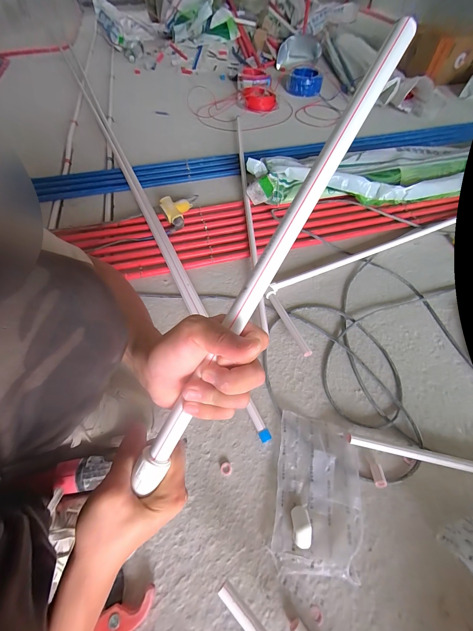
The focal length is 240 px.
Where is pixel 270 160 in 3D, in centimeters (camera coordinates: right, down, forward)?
(12.1, -55.1, 87.3)

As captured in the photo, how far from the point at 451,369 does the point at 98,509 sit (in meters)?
0.742

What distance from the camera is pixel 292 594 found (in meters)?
0.384

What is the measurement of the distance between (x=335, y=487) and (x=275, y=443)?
0.129m

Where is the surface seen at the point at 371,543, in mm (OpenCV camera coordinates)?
(236, 401, 421)

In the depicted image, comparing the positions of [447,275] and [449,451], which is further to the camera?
[447,275]

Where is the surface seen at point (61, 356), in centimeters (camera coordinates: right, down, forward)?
(-11.0, 2.6, 15.3)

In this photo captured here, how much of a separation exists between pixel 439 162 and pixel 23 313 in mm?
1337

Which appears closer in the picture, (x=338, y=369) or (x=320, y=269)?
(x=338, y=369)

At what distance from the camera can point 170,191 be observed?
37.78 inches

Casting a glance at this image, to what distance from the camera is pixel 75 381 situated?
18.0 centimetres

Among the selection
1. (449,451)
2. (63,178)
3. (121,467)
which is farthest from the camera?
(63,178)

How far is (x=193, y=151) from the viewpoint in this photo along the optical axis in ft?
4.791

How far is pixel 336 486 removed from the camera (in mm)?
457

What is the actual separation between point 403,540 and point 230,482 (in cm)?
31.6

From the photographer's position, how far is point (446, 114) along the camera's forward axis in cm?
131.0

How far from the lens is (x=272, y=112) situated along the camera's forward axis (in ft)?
4.436

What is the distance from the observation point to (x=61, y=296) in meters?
0.154

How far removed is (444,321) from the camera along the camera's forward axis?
65.4cm

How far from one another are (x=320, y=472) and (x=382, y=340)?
35.9cm

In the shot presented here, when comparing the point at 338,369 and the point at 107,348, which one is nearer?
the point at 107,348

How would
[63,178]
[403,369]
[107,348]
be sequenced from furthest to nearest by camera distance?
[63,178]
[403,369]
[107,348]

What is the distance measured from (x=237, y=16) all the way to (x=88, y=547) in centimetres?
302.2
